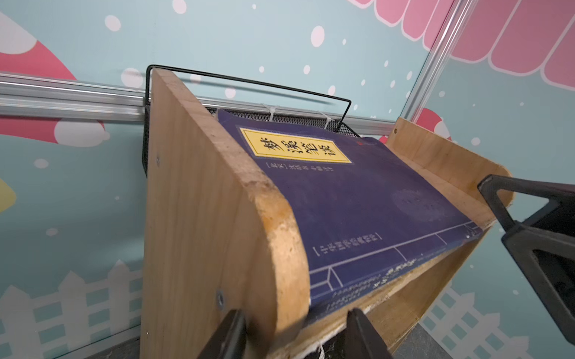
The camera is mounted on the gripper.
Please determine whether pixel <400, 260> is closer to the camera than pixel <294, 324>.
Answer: nope
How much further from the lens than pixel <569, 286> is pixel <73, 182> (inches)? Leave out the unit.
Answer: 6.3
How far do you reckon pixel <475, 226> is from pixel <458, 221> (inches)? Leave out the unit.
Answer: 0.8
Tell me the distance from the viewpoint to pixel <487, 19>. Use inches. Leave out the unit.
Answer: 22.7
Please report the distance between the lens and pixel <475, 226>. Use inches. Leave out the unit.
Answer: 8.3
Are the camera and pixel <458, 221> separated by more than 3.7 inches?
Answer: yep
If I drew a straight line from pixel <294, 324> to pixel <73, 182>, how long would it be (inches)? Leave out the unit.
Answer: 14.8
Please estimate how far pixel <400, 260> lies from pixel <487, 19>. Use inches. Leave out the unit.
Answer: 28.3
